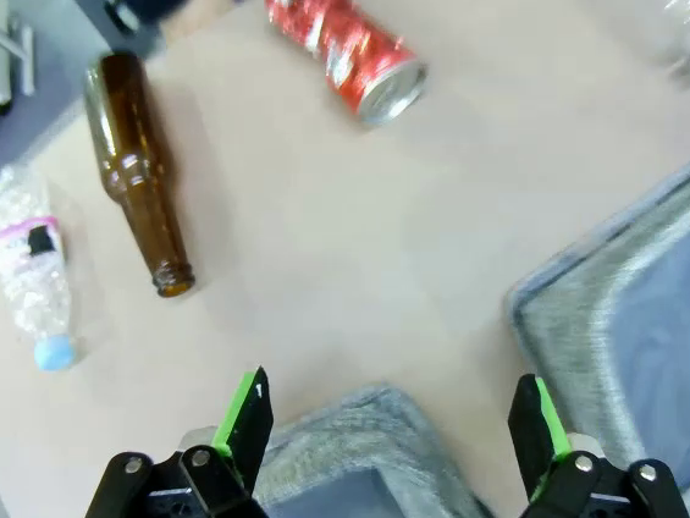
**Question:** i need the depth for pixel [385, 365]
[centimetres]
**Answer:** ~24.9 centimetres

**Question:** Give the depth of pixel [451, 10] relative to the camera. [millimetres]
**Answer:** ~304 millimetres

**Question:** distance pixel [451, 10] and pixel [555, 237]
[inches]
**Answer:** ~7.6 inches

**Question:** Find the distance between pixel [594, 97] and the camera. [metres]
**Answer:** ~0.289 metres

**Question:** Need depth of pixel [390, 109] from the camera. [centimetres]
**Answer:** ~28.2 centimetres

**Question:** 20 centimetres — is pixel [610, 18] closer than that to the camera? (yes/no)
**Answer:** No

